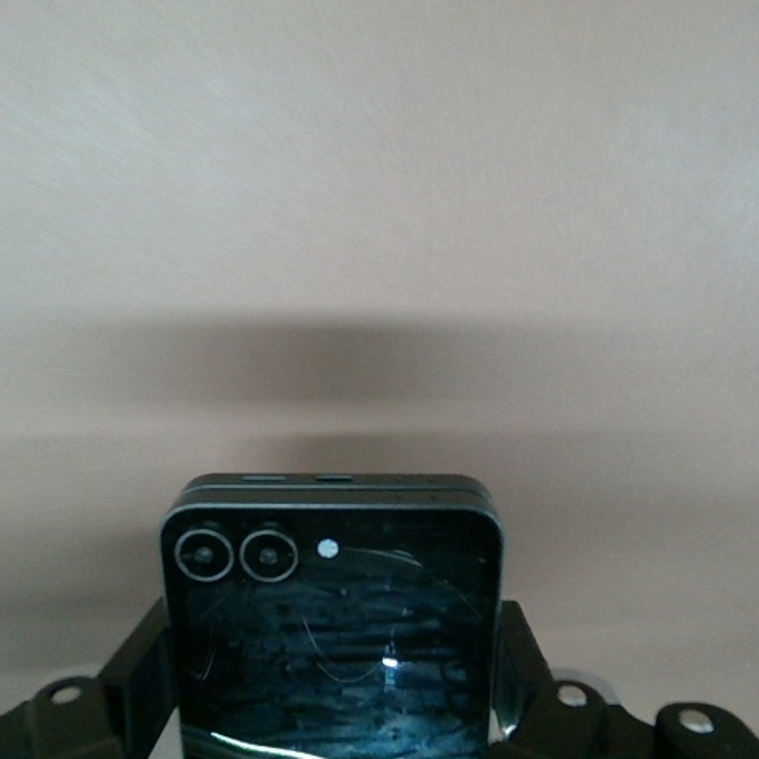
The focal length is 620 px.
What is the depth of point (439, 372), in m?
0.23
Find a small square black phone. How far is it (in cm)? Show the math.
Pixel: (334, 598)
Opposite edges: (169, 619), (496, 619)
Size in pixels = 496 − 169 = 327 px
True size ≈ 6.8 cm
Distance from the camera = focal length × true size ÷ size in pixels = 620 × 6.8 ÷ 327 = 12.9 cm
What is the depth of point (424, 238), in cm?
21.6
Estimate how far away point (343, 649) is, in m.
0.13
